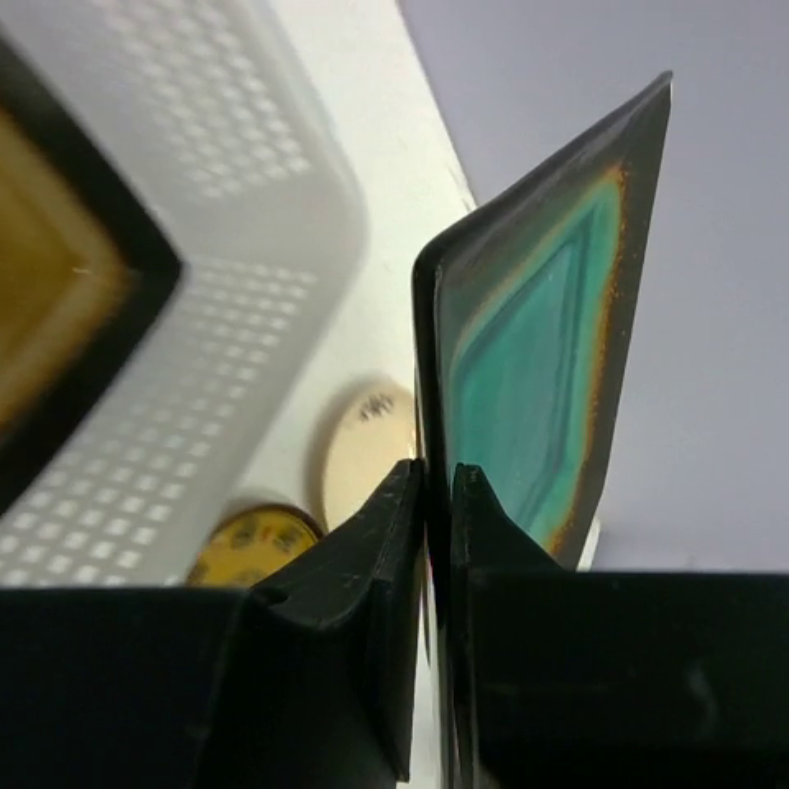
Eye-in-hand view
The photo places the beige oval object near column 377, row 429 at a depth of 524mm.
